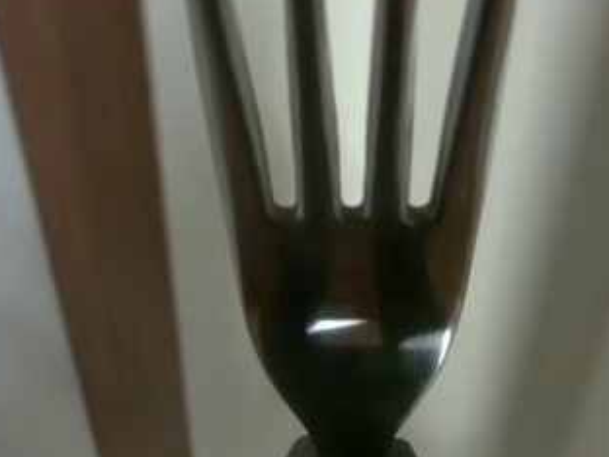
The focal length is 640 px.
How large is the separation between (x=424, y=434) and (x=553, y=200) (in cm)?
9.6

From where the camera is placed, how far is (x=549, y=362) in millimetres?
173

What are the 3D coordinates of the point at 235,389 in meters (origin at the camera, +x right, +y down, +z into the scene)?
(-0.020, 0.048, 0.191)

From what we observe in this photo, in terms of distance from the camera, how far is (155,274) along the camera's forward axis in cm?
25.3

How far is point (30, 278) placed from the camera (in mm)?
286

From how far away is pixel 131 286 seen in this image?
0.871 ft

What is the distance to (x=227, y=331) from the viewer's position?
181mm

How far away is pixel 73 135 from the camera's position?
0.788 feet

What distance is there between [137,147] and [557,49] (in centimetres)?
14.4

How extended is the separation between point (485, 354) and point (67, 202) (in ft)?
0.57

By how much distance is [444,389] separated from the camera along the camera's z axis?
0.20 meters

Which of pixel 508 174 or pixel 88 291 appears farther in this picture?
pixel 88 291

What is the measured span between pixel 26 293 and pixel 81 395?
7.3 cm

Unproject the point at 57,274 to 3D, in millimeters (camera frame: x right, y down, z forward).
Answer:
(-110, 21, 290)

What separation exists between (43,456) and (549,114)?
0.968 ft

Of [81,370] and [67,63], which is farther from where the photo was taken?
[81,370]

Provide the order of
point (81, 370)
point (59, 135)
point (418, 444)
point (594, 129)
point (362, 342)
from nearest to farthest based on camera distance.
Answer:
1. point (362, 342)
2. point (594, 129)
3. point (418, 444)
4. point (59, 135)
5. point (81, 370)

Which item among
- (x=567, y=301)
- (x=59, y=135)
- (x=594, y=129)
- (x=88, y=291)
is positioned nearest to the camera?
(x=594, y=129)

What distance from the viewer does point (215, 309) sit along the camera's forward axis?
179 mm

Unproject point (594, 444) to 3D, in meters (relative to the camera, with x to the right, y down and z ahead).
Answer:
(0.084, 0.063, 0.177)

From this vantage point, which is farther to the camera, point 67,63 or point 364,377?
point 67,63

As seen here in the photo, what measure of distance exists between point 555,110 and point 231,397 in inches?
4.82

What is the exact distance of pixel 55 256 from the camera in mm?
285
